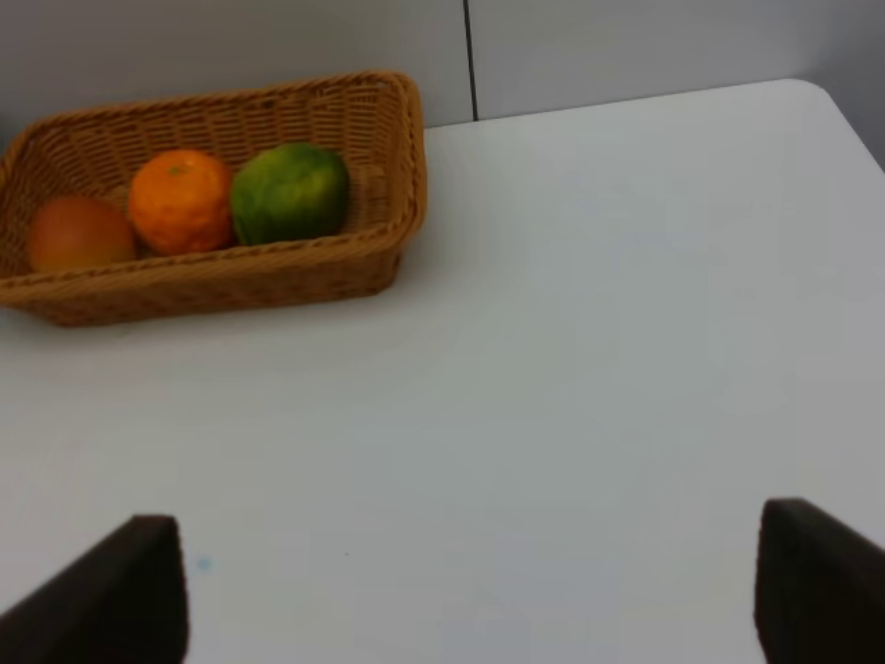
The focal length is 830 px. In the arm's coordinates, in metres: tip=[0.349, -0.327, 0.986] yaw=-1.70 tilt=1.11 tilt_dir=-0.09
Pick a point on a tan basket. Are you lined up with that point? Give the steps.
Tan basket: at (208, 285)
Going straight down, the gripper lands: below the image
Offset right in the image ≈ -0.164 m
Offset up in the image ≈ 0.303 m
Image right, in the arm's axes = (cos(yaw), sin(yaw)) = (cos(-1.70), sin(-1.70)) = (-0.129, -0.992)
Image up, in the arm's axes = (-sin(yaw), cos(yaw)) = (0.992, -0.129)
Move = offset right × image right + offset up × image up = -0.164 × (-0.129, -0.992) + 0.303 × (0.992, -0.129) = (0.322, 0.124) m
Target = tip + move = (0.349, -0.327) + (0.322, 0.124) = (0.671, -0.203) m
Length of the move = √(0.322² + 0.124²) = 0.345 m
Lined up (within 0.02 m)? 0.345 ≥ 0.02, so no
